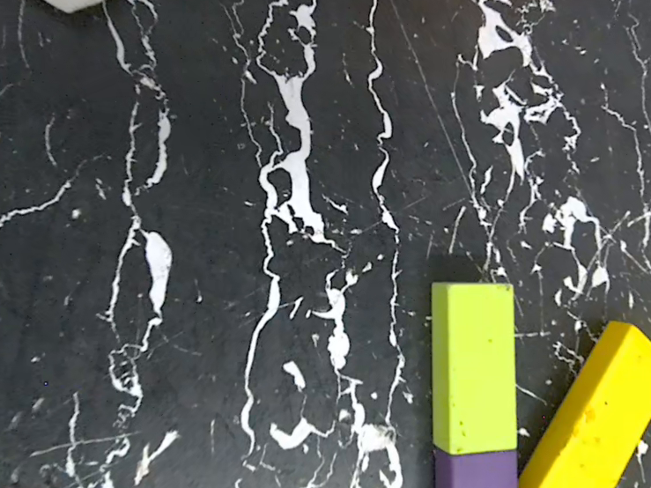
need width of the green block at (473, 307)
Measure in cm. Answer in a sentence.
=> The estimated width of the green block at (473, 307) is 3.3 cm.
